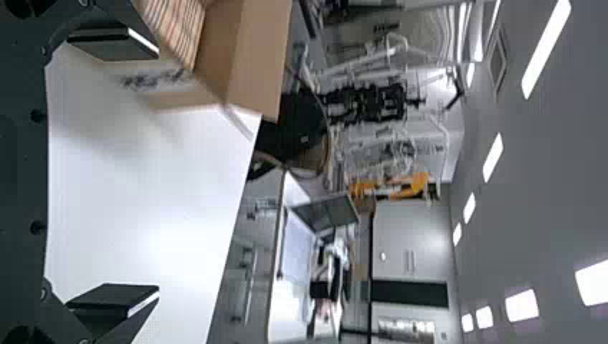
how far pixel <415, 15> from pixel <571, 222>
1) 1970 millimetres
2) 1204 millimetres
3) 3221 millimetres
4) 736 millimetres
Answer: 3) 3221 millimetres
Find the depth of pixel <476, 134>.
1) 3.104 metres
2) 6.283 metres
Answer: 2) 6.283 metres
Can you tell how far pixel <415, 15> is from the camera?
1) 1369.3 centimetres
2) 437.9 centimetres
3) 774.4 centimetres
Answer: 2) 437.9 centimetres
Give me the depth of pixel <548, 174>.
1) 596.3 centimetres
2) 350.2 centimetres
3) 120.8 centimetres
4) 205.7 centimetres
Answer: 2) 350.2 centimetres
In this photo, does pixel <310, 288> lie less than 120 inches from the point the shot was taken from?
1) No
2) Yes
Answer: 2) Yes
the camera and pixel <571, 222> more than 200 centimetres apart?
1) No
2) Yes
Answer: 2) Yes
